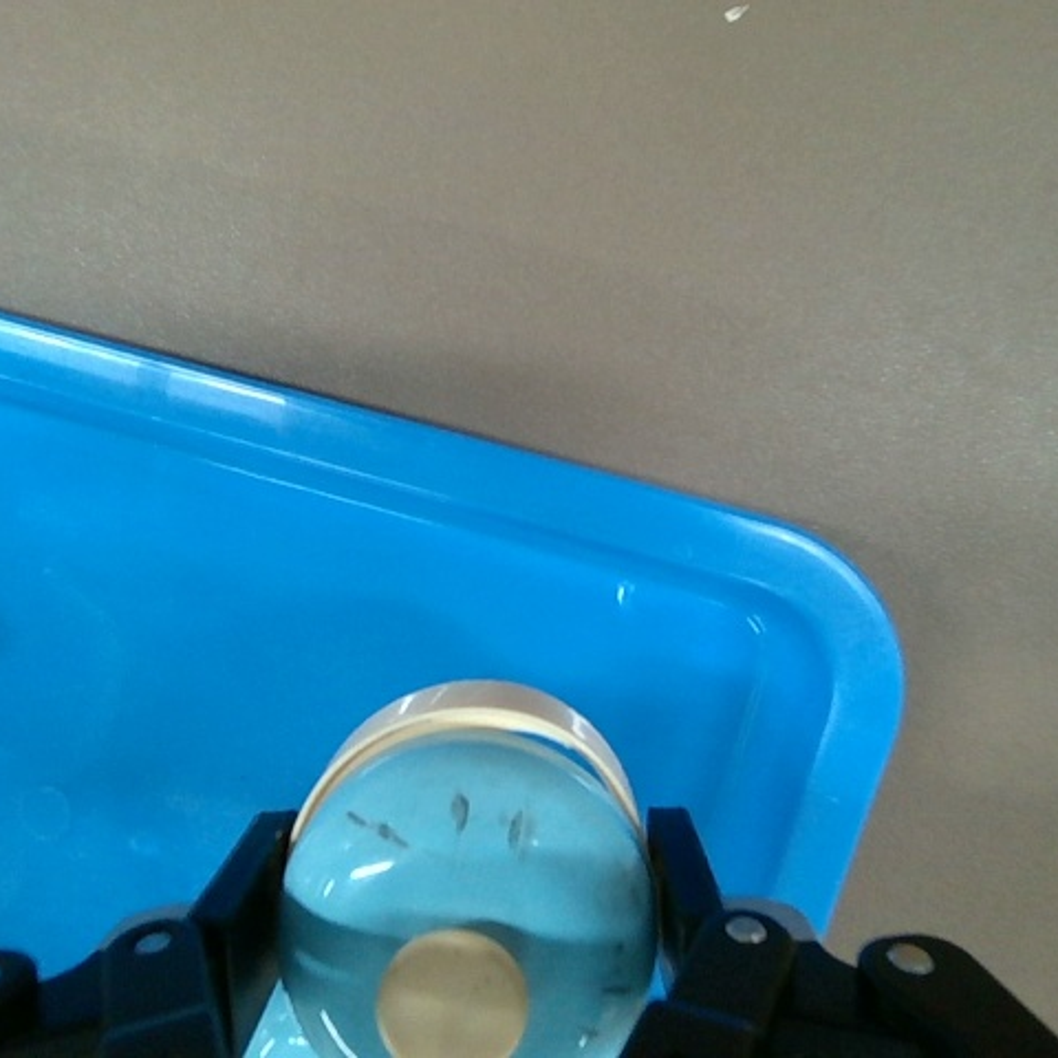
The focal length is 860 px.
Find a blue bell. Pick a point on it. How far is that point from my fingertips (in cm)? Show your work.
Where the fingertips would meet: pixel (471, 842), depth: about 16.4 cm
Blue bell: pixel (470, 871), depth: about 11.6 cm
Forward = object depth - fingertip depth = 11.6 - 16.4 = -4.8 cm
Right of the fingertips: about 0.3 cm
Down from the fingertips: about -1.3 cm
Total distance = sqrt(forward^2 + right^2 + down^2) = sqrt((-4.8)^2 + 0.3^2 + (-1.3)^2) = 5.0 cm
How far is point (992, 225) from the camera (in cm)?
18.5
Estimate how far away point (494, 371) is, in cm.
20.2
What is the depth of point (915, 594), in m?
0.197
